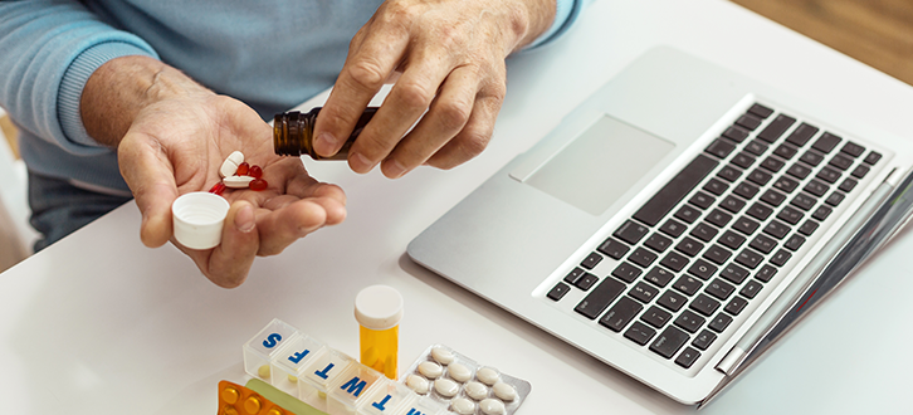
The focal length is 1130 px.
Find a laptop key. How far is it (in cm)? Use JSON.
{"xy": [675, 190], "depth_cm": 89.0}
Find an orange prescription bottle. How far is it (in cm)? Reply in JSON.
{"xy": [379, 327], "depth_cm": 70.0}
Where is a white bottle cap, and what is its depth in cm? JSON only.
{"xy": [199, 219], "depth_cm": 73.8}
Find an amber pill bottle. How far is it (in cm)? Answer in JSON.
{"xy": [303, 133], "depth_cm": 78.3}
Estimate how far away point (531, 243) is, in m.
0.844
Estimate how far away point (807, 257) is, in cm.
83.7
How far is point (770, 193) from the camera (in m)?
0.892
